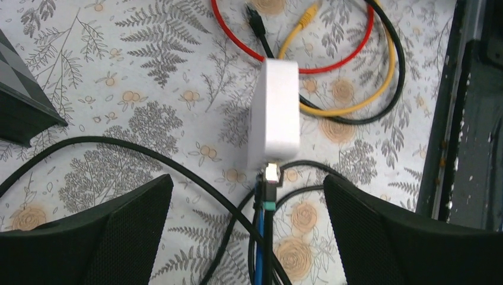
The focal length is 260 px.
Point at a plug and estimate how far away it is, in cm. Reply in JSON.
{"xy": [273, 112], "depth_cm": 16.1}
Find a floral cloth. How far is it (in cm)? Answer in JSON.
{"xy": [143, 74], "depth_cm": 26.3}
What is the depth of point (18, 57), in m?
0.244
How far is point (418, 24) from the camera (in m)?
0.326
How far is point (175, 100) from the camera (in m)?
0.262
